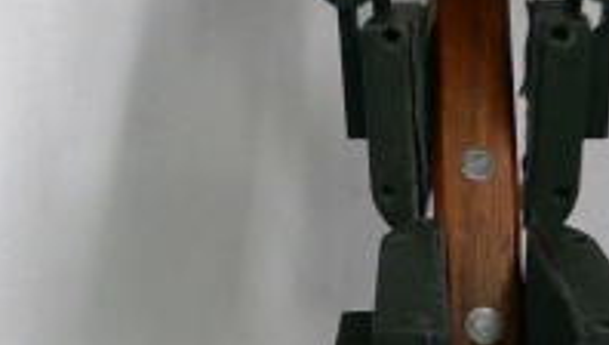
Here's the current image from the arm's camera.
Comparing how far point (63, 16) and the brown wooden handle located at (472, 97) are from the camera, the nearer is the brown wooden handle located at (472, 97).
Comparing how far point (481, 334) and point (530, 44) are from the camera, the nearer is point (481, 334).
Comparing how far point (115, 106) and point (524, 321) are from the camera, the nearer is point (524, 321).
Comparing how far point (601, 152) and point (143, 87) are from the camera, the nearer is point (601, 152).
